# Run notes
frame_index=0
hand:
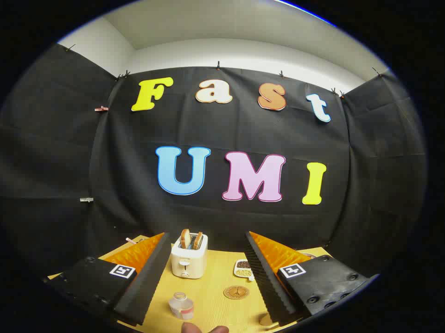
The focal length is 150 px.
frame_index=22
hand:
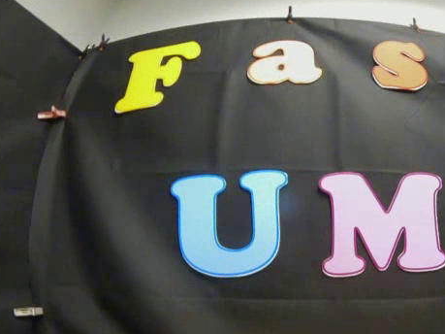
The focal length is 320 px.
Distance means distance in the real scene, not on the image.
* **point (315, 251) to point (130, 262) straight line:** 19.6 in
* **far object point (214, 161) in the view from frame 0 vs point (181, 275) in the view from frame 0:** point (214, 161) in the view from frame 0
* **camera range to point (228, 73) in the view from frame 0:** 35.0 in
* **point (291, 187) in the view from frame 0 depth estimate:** 32.1 in
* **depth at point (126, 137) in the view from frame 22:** 38.1 in
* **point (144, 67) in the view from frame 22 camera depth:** 42.6 in
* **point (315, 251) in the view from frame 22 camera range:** 28.4 in
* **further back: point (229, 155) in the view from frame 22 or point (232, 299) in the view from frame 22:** point (229, 155) in the view from frame 22
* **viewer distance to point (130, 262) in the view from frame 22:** 32.0 in
